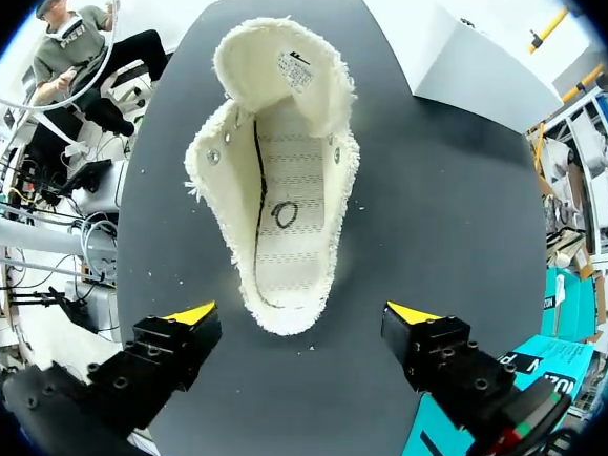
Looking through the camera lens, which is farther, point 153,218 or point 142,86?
point 142,86

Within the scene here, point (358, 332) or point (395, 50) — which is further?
point (395, 50)

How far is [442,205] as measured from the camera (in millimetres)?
216

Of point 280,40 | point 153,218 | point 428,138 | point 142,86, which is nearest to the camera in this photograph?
point 280,40

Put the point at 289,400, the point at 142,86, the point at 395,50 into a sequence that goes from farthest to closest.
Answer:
the point at 142,86 → the point at 395,50 → the point at 289,400

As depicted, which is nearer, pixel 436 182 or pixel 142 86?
pixel 436 182

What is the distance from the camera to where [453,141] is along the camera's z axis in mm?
230

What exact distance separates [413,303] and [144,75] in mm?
1992

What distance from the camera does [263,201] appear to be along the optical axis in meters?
0.198

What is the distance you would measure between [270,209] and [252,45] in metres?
0.137

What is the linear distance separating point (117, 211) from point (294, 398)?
96.6 cm

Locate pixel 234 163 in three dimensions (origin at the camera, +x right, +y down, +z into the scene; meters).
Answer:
(-0.049, -0.046, 0.147)

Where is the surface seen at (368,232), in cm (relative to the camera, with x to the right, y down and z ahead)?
(6.2, 0.4, 20.8)

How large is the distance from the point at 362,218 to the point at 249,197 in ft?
0.356

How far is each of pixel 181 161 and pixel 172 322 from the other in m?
0.199

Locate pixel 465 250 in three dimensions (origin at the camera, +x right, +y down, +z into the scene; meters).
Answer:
(0.189, 0.026, 0.208)

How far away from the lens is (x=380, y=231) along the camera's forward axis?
209 millimetres

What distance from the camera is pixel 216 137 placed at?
0.121 m

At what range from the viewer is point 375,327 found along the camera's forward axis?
0.636 feet

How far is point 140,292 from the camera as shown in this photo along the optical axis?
19.1cm

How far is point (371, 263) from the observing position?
0.204 m

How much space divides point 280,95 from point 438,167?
19.6 centimetres

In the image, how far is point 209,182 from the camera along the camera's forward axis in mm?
122
